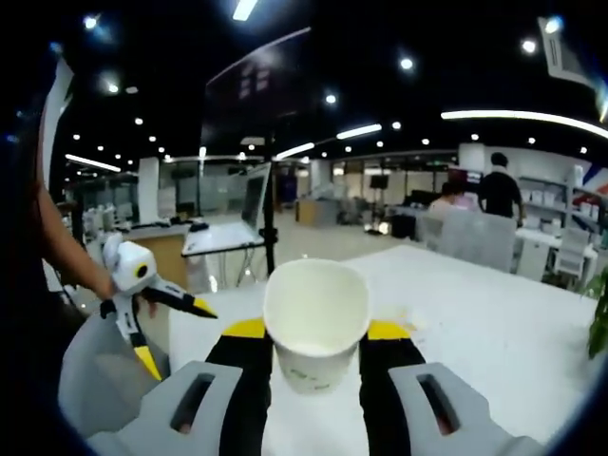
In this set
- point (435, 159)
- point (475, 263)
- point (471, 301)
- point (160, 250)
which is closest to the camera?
point (471, 301)

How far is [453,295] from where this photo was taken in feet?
1.713

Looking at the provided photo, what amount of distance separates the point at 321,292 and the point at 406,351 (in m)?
0.057

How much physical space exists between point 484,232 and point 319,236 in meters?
3.943

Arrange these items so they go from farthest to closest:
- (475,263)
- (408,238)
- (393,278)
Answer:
1. (408,238)
2. (475,263)
3. (393,278)

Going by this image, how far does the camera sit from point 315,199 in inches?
218.97

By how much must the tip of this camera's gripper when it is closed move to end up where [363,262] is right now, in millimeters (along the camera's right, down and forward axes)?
(213, 87, 738)

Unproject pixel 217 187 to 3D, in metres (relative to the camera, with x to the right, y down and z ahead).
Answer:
(-3.045, -1.366, 5.770)

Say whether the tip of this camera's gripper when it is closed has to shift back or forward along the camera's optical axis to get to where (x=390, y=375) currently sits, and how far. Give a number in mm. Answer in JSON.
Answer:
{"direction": "back", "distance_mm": 71}

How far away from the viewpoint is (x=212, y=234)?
0.716 meters

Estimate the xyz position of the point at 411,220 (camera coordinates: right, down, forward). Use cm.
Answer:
(213.2, -20.9, 396.6)

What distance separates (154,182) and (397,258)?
7.463 metres

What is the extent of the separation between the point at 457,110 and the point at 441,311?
137.91 inches

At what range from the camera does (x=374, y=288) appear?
2.062ft

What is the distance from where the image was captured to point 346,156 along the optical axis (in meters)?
5.563

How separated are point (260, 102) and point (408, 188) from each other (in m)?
5.388

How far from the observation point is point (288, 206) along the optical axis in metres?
5.966

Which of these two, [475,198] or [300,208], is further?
[300,208]

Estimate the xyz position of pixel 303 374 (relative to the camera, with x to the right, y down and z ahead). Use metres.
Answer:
(-0.005, 0.076, 0.086)

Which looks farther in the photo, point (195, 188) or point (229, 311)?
point (195, 188)

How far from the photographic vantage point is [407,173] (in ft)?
16.443

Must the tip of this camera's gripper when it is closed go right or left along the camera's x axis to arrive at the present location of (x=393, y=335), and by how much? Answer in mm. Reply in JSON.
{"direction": "right", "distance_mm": 29}

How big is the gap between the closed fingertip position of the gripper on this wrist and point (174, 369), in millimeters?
363

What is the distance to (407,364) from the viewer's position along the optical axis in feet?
0.208

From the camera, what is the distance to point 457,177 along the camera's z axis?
7.167 ft

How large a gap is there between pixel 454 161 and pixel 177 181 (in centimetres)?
835.2
